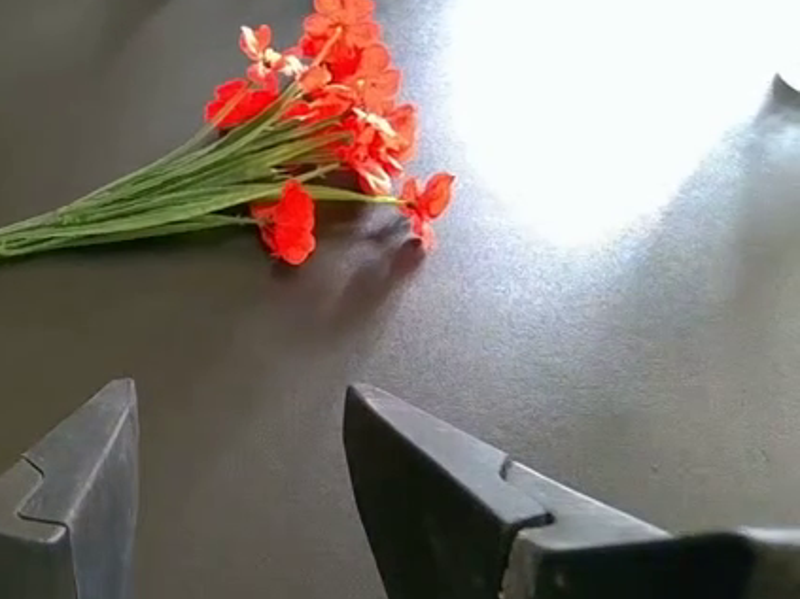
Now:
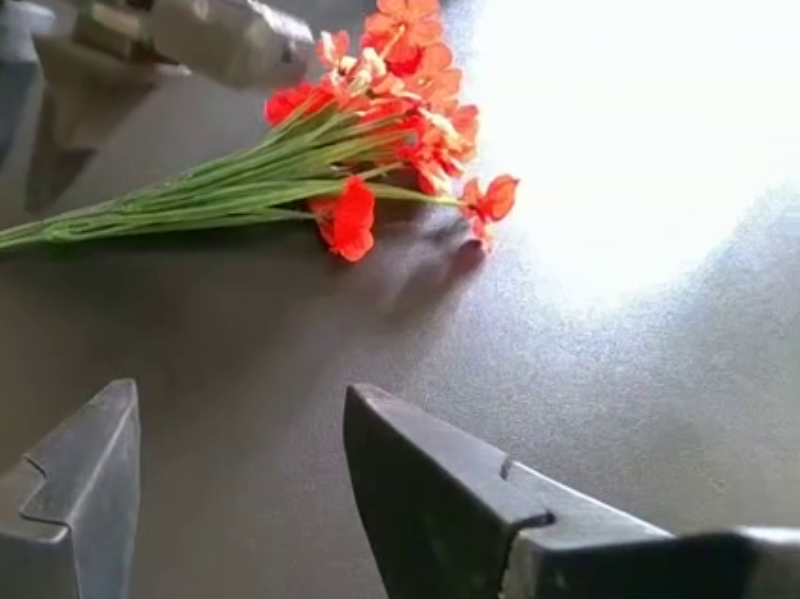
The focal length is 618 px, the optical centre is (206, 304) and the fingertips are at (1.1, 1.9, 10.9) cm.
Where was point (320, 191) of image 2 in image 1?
[261, 195]
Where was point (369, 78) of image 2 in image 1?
[296, 74]
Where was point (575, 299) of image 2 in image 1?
[514, 293]
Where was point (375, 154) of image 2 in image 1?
[314, 156]
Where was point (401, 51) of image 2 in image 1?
[340, 52]
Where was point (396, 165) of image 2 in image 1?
[333, 166]
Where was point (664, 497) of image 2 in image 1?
[604, 483]
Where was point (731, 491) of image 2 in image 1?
[665, 475]
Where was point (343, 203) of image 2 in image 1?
[283, 206]
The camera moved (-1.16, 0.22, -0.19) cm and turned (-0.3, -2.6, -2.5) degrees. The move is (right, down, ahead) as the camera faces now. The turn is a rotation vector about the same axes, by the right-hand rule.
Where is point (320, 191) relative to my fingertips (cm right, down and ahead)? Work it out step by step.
Match in image 1: (261, 195)
Lens distortion: small
Without the rotation = (261, 195) rotated by (0.3, 2.6, 2.5) degrees = (294, 194)
Disparity in x = 294 − 320 = -26 px
Pixels from centre = 294 − 206 = 88 px
Depth = (focal length × move right − pixels from centre × move ahead) ÷ disparity = (618 × (-1.16) − 88 × (-0.19)) ÷ (-26) = (-716.88 − (-16.72)) ÷ (-26) = -700.16 ÷ (-26) = 26.9 cm
Right of the camera = (x − centre x) × depth ÷ focal length = (320 − 206) × 26.9 ÷ 618 = 5.0 cm
Down from the camera = (y − centre y) × depth ÷ focal length = (191 − 304) × 26.9 ÷ 618 = -4.9 cm
Offset = (right, down, depth) − fingertips = (5.0, -4.9, 26.9) − (1.1, 1.9, 10.9) = (3.9, -6.8, 16.0) cm
Is that point where the fingertips would close? no
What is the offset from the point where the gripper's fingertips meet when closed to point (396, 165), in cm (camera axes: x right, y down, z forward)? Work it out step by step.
Match in image 1: (333, 166)
Lens distortion: small
Without the rotation = (333, 166) rotated by (0.3, 2.6, 2.5) degrees = (369, 167)
Disparity in x = 369 − 396 = -27 px
Pixels from centre = 369 − 206 = 163 px
Depth = (focal length × move right − pixels from centre × move ahead) ÷ disparity = (618 × (-1.16) − 163 × (-0.19)) ÷ (-27) = (-716.88 − (-30.97)) ÷ (-27) = -685.91 ÷ (-27) = 25.4 cm
Right of the camera = (x − centre x) × depth ÷ focal length = (396 − 206) × 25.4 ÷ 618 = 7.8 cm
Down from the camera = (y − centre y) × depth ÷ focal length = (165 − 304) × 25.4 ÷ 618 = -5.7 cm
Offset = (right, down, depth) − fingertips = (7.8, -5.7, 25.4) − (1.1, 1.9, 10.9) = (6.7, -7.6, 14.5) cm
Is that point where the fingertips would close? no
